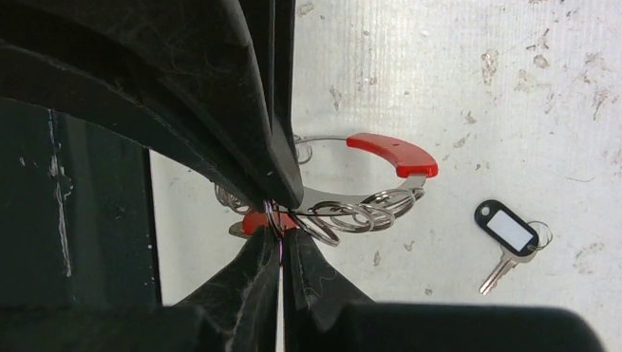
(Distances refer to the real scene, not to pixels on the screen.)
**Please estimate how far the spot at pixel (435, 19) lies from the spot at pixel (59, 193).**
28.0 centimetres

**Please estimate how far the spot at pixel (118, 29) lies from the spot at pixel (347, 86).**
22.1 centimetres

**Please estimate how far the spot at pixel (329, 121) lies from the spot at pixel (271, 127).**
16.3 centimetres

